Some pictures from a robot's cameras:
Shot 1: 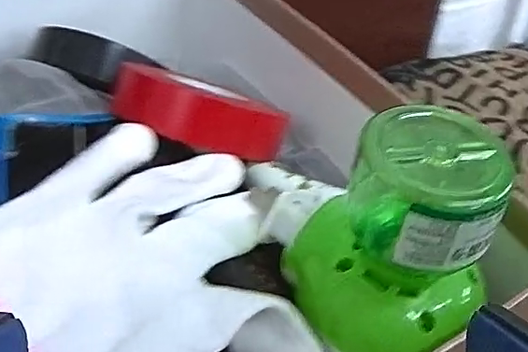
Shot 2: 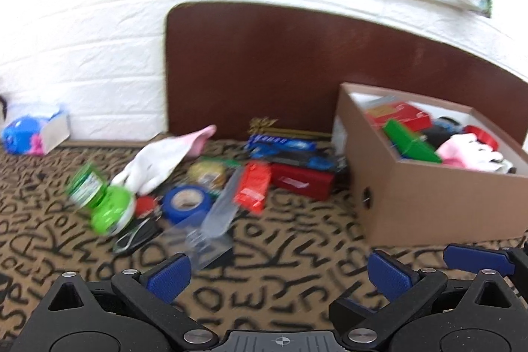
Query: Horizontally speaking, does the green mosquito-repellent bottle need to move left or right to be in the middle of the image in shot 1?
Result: left
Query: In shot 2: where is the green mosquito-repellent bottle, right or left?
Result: left
